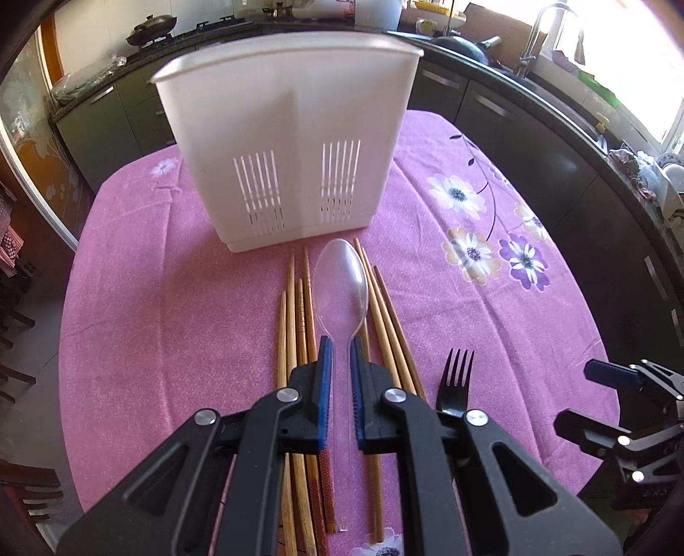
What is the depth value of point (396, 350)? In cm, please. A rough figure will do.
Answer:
Somewhere near 18 centimeters.
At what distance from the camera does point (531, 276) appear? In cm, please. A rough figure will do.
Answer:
Depth: 22 centimeters.
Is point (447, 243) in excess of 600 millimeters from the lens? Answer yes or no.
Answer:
No
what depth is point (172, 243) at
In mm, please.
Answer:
216 millimeters.
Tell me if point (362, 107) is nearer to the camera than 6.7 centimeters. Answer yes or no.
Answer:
No
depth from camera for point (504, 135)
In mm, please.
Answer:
I'd estimate 499 millimeters.
